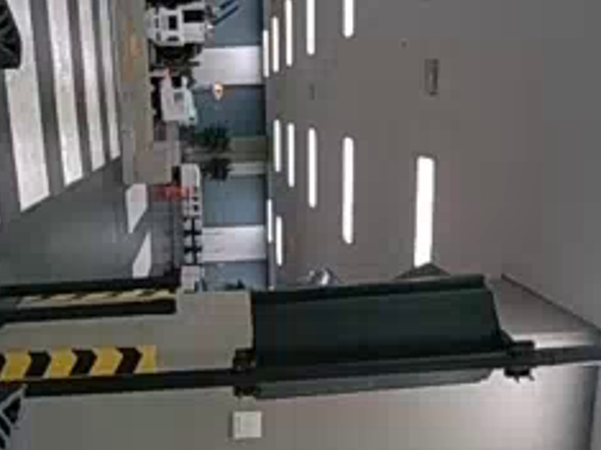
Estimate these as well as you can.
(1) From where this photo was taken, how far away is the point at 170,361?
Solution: 2.29 meters.
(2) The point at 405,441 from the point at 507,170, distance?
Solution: 1.59 meters.
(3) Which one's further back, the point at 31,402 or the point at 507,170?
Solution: The point at 507,170.
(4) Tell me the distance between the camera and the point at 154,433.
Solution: 2.32 meters.
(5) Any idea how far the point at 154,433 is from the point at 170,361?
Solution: 0.33 meters.
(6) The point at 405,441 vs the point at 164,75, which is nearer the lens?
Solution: The point at 405,441.
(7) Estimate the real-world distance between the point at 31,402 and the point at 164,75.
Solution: 7.22 meters.
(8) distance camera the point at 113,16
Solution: 6.10 meters.
